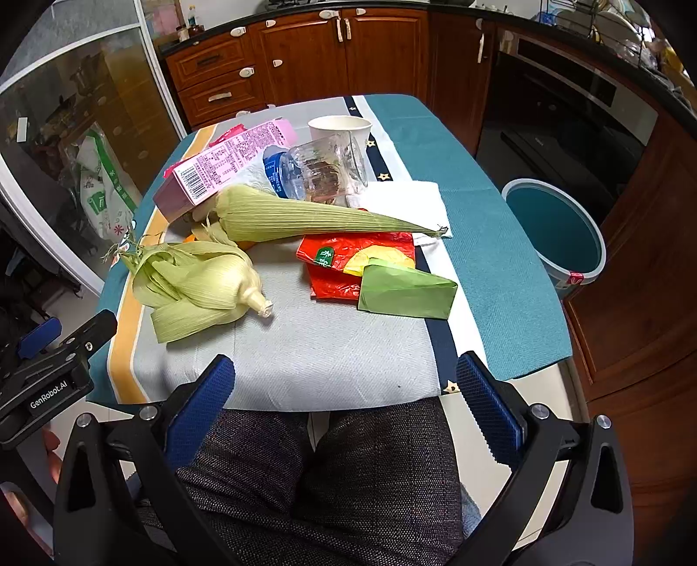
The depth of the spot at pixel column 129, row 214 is 81.9 centimetres.
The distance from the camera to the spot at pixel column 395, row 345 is 21.5 centimetres.
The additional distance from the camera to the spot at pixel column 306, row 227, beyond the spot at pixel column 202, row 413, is 14.1 centimetres.
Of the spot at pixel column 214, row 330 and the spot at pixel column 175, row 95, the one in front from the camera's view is the spot at pixel column 214, row 330.
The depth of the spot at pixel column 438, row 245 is 26.9 centimetres.
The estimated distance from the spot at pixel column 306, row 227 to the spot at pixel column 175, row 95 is 135.7 centimetres.
